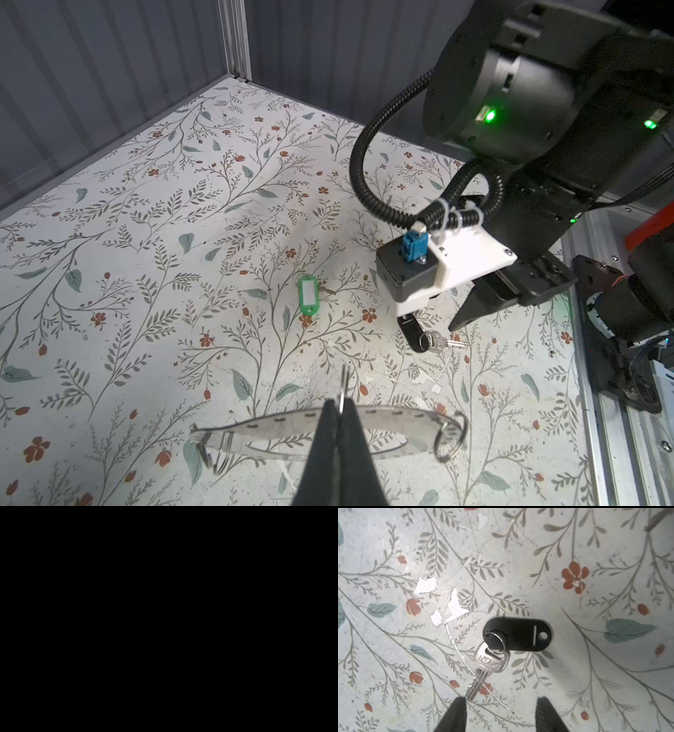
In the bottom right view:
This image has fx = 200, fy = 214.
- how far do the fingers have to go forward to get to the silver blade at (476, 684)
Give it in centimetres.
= 4.9
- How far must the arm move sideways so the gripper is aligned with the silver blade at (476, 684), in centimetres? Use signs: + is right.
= -1.8
